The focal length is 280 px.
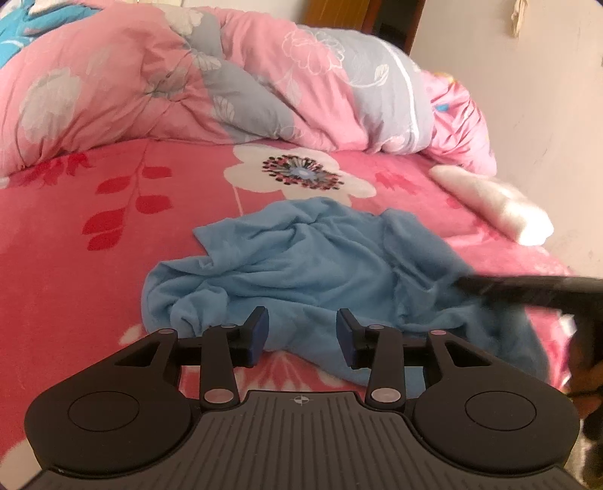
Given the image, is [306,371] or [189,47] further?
[189,47]

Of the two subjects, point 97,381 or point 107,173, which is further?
point 107,173

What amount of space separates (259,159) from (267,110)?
0.088 meters

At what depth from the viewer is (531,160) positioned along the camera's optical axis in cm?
100.4

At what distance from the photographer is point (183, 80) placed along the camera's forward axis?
0.370 meters

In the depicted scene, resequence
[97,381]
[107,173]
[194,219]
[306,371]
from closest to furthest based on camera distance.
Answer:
[97,381]
[306,371]
[194,219]
[107,173]

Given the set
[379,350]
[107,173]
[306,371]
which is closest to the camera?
[379,350]

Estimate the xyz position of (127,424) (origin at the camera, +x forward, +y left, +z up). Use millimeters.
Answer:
(45, 39, -39)

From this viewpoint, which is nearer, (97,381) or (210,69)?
(97,381)

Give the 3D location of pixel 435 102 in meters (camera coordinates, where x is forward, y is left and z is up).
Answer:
(0.586, -0.335, 0.369)

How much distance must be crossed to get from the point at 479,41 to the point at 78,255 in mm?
1929

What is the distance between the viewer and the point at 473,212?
52.0cm

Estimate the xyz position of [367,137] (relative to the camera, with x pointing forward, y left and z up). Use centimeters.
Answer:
(55.6, -13.8, 23.5)

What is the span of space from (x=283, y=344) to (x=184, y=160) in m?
0.332

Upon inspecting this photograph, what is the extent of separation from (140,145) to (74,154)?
0.116 meters

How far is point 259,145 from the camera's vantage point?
18.94 inches

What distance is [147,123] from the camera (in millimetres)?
377

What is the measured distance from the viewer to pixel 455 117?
0.604 meters

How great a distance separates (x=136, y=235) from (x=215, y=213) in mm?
91

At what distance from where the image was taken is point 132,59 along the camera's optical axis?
0.922ft

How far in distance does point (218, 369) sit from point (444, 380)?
6.2cm

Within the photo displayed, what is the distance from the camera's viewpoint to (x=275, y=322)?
0.170m

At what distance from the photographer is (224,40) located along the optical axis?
0.398 metres
